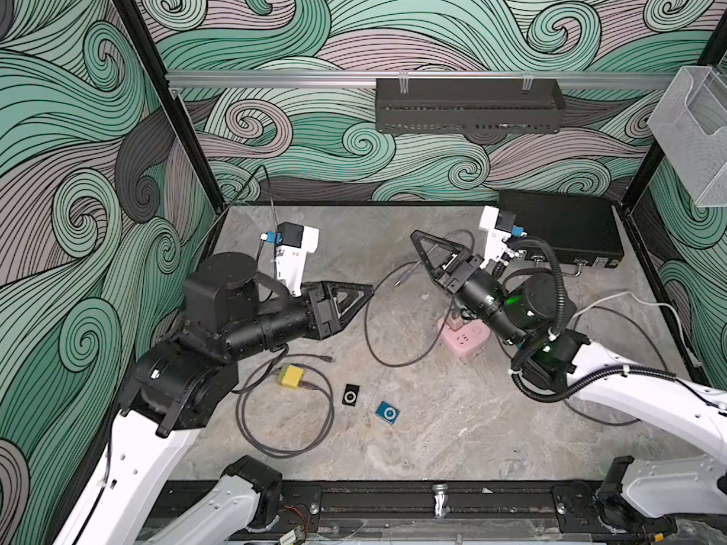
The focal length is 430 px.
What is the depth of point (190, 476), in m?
0.787
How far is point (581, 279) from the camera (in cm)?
107.0
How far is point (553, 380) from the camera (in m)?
0.547
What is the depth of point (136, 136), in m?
0.906
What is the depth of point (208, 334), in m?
0.437
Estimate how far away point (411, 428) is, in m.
0.843
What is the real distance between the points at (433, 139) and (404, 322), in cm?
47.3
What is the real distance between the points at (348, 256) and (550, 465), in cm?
64.8
